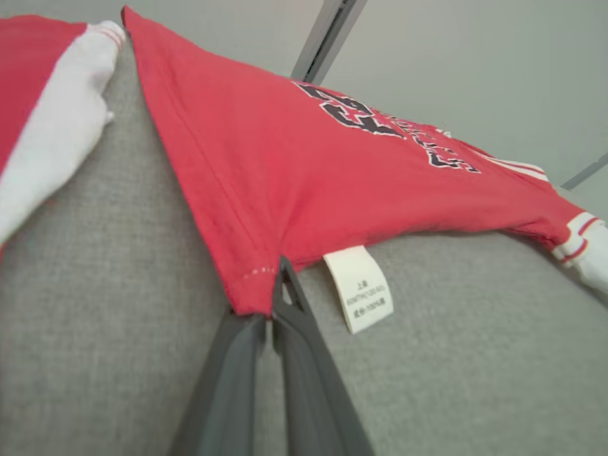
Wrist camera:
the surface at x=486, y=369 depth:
5.4 inches.
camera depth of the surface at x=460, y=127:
32.2 inches.
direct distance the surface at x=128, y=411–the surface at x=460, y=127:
36.1 inches.
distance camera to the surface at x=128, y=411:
2.7 inches.
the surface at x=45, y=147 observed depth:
3.7 inches.
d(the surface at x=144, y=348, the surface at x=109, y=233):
1.5 inches.
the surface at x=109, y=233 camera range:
3.6 inches.
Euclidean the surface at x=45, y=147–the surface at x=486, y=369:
7.6 inches.
